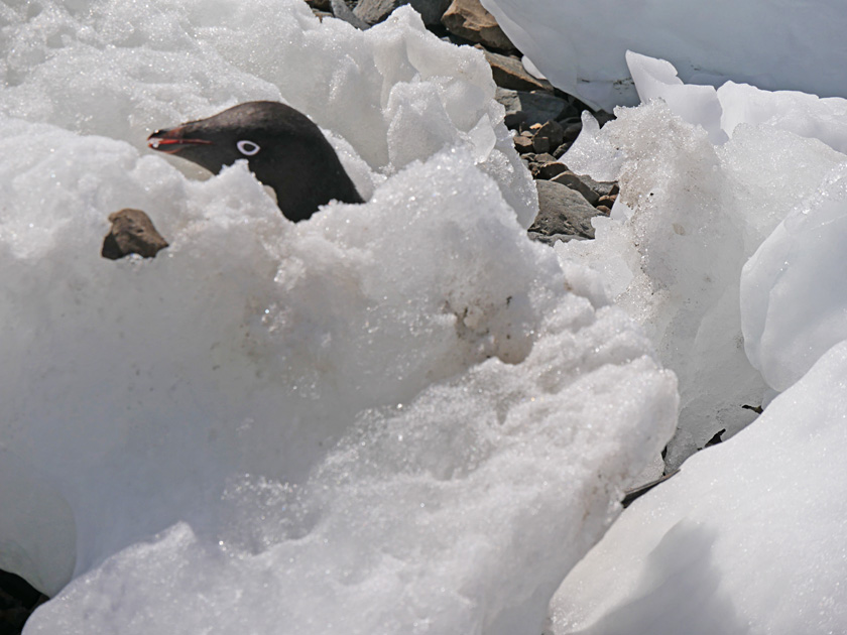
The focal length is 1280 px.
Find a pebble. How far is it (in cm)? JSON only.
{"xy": [131, 236], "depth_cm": 80.3}
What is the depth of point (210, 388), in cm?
82.0
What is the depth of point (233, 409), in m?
0.81
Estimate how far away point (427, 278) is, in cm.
82.3
